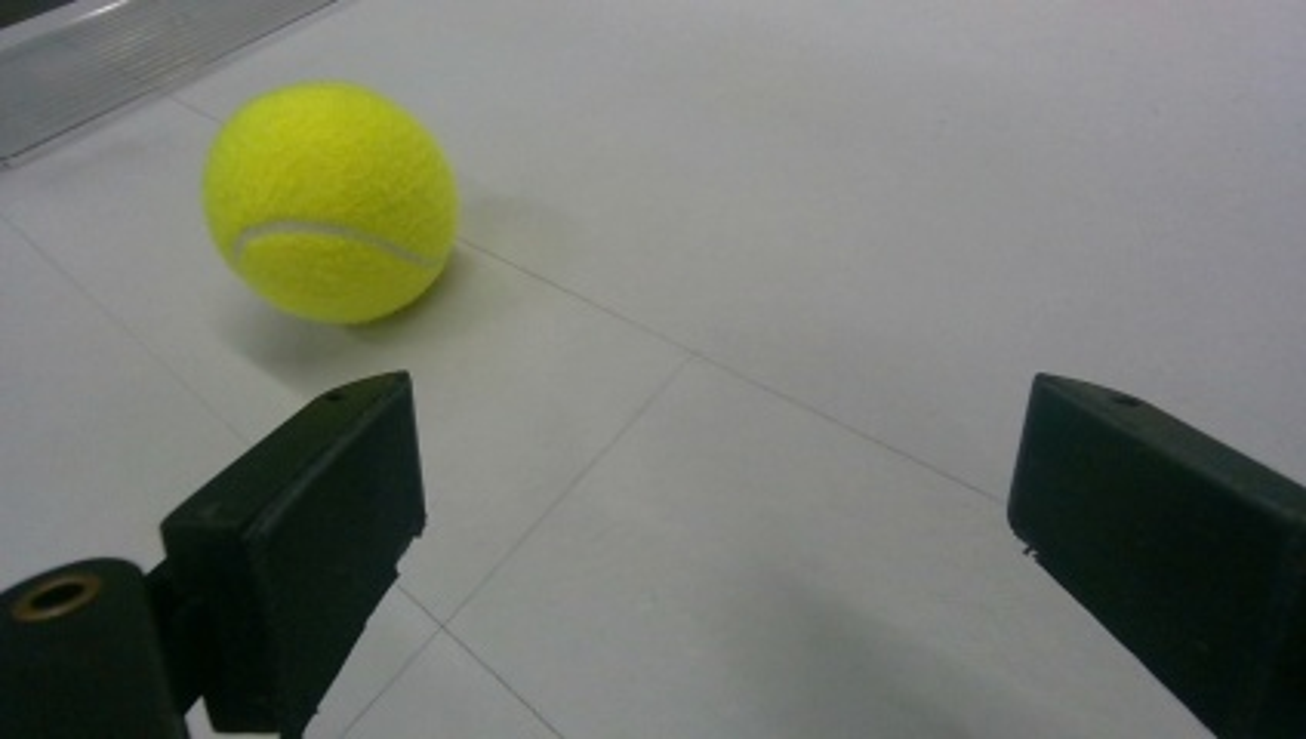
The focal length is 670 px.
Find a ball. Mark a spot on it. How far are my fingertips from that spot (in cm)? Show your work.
Where the fingertips would meet: at (704, 408), depth ≈ 11.2 cm
Ball: at (331, 201), depth ≈ 16.6 cm
Forward = object depth - fingertip depth = 16.6 - 11.2 = 5.4 cm
Right of the fingertips ≈ -8.8 cm
Down from the fingertips ≈ -4.8 cm
Total distance = √(forward² + right² + down²) = √(5.4² + (-8.8)² + (-4.8)²) = 11.4 cm
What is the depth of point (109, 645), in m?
0.052
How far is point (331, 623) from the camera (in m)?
0.070
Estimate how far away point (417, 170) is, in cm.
18.0
